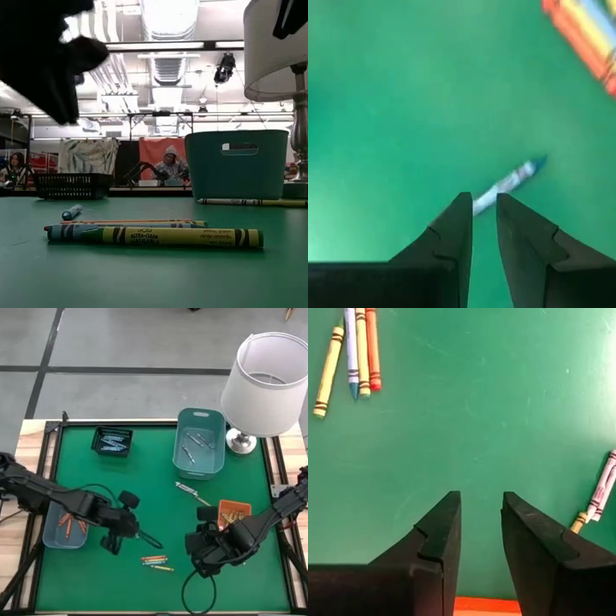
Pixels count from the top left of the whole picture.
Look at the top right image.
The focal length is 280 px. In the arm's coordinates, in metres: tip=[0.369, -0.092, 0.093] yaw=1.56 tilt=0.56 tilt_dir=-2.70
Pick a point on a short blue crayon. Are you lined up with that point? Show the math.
Short blue crayon: at (508, 181)
Going straight down, the gripper lands at: (508, 201)
Gap right in the image ≈ 0.001 m
Gap up in the image ≈ 0.014 m
Image right, in the arm's axes = (cos(yaw), sin(yaw)) = (cos(1.56), sin(1.56)) = (0.011, 1.000)
Image up, in the arm's axes = (-sin(yaw), cos(yaw)) = (-1.000, 0.011)
Move = gap right * image right + gap up * image up = 0.001 * (0.011, 1.000) + 0.014 * (-1.000, 0.011) = (-0.014, 0.001) m
New position = tip + move = (0.369, -0.092) + (-0.014, 0.001) = (0.355, -0.091) m
Length of the move = sqrt((-0.014)^2 + 0.001^2) = 0.014 m
Lined up (within 0.02 m)? 0.014 < 0.02, so yes
